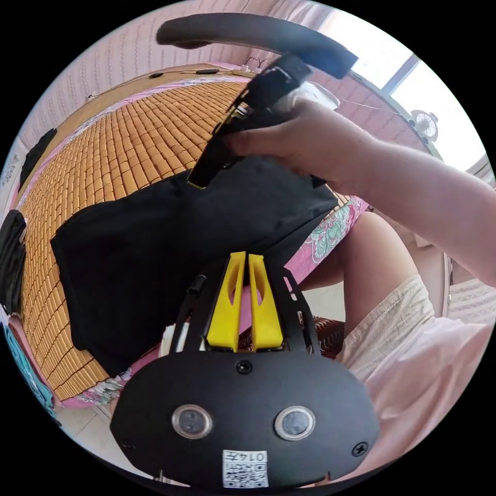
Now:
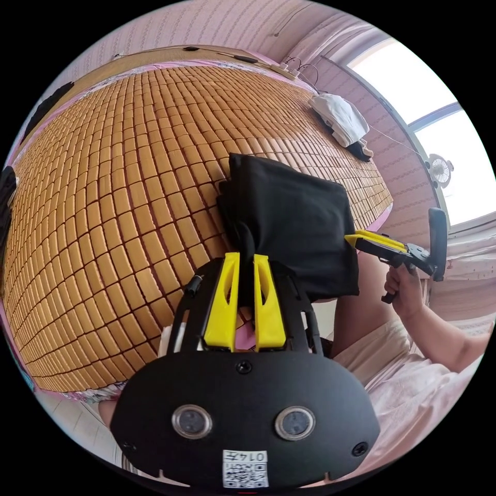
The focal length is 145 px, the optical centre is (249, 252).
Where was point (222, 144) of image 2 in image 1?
[187, 152]
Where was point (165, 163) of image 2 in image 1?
[143, 179]
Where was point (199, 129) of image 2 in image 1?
[168, 146]
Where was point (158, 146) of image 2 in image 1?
[137, 168]
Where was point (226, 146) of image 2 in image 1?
[190, 152]
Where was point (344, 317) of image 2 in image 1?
[352, 291]
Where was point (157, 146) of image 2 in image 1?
[136, 168]
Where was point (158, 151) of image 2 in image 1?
[137, 172]
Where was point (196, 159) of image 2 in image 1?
[166, 170]
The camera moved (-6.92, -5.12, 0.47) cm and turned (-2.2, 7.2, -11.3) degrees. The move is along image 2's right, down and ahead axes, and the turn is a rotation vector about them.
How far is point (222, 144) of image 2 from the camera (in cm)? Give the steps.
In image 1: (187, 152)
Lens distortion: too large to triangulate
Depth ≈ 22.9 cm
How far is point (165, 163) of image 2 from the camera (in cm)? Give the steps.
In image 1: (143, 179)
Lens distortion: too large to triangulate
Depth ≈ 18.7 cm
